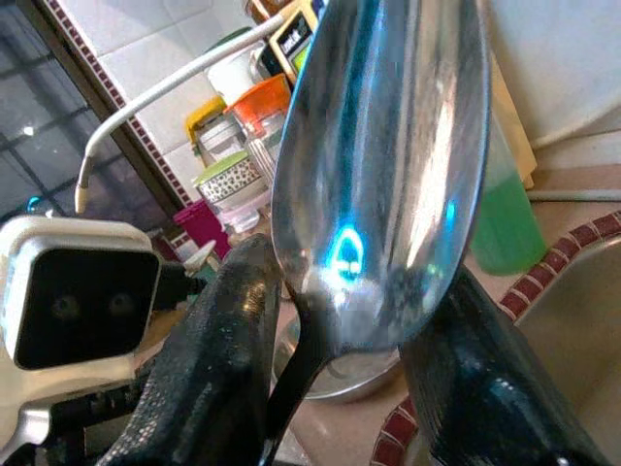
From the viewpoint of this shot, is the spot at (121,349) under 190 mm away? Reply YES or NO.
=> YES
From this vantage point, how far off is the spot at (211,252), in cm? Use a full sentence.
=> The camera is separated from the spot at (211,252) by 59 cm.
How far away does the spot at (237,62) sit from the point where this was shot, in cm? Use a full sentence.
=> Measured from the camera, the spot at (237,62) is 65 cm away.
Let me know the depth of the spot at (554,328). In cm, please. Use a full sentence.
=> Seen from the camera, the spot at (554,328) lies at a depth of 33 cm.
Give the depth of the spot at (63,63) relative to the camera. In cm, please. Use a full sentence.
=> Looking through the camera, the spot at (63,63) is about 89 cm away.
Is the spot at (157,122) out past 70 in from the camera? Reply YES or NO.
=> NO
